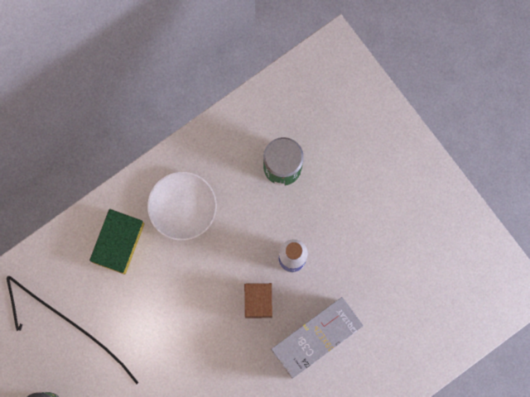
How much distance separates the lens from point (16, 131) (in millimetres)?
2811

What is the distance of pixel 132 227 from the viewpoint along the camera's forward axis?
2.289 meters

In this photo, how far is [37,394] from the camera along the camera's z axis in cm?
218.3

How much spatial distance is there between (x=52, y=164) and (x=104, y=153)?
0.462 feet

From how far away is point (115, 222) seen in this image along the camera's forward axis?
2.290 m

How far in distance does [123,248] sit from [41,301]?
0.612 ft

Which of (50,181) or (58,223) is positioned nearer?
(58,223)

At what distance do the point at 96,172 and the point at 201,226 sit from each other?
100.7 centimetres

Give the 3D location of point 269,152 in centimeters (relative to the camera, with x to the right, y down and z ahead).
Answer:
(0.8, -8.4, 223.7)

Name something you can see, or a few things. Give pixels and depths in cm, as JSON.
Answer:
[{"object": "block", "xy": [258, 300], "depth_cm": 223.7}, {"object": "sponge", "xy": [117, 241], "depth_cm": 228.4}]

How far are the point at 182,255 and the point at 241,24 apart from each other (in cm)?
110.1

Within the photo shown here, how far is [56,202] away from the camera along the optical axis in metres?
3.247

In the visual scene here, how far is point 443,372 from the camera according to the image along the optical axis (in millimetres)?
2288

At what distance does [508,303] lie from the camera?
2306 millimetres

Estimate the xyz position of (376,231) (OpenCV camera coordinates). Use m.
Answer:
(0.212, 0.062, 2.327)

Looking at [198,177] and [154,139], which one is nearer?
[198,177]

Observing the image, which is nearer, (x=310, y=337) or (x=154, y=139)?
(x=310, y=337)

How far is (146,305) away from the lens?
2306 millimetres
